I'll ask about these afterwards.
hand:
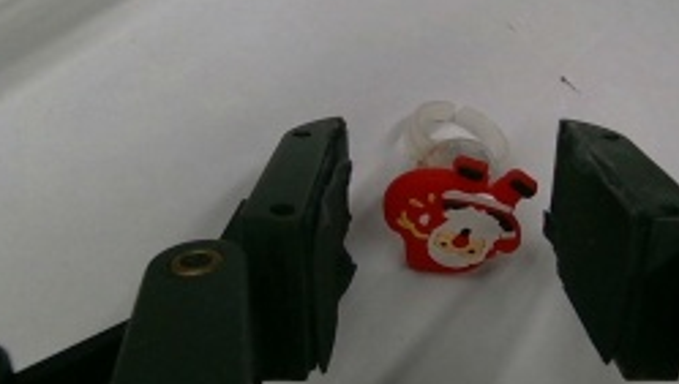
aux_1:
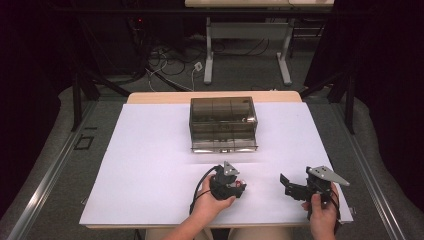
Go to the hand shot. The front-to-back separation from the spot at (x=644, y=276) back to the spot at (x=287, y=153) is 2.0 centimetres.
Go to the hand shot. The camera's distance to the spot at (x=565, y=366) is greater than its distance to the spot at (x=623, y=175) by 3.6 centimetres.
